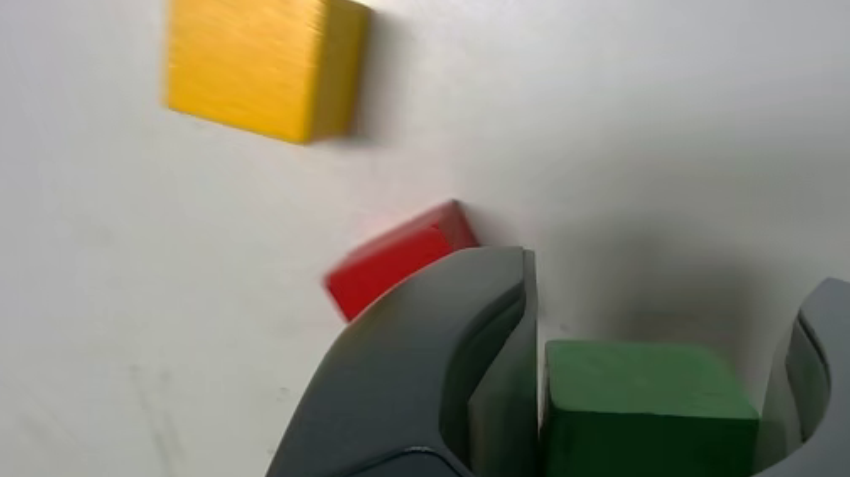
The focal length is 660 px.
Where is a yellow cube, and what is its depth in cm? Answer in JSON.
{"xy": [262, 44], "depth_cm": 17.0}
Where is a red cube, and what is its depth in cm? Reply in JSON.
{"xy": [400, 258], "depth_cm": 19.8}
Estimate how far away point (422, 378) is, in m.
0.087
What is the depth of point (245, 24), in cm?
16.8
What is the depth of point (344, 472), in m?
0.075
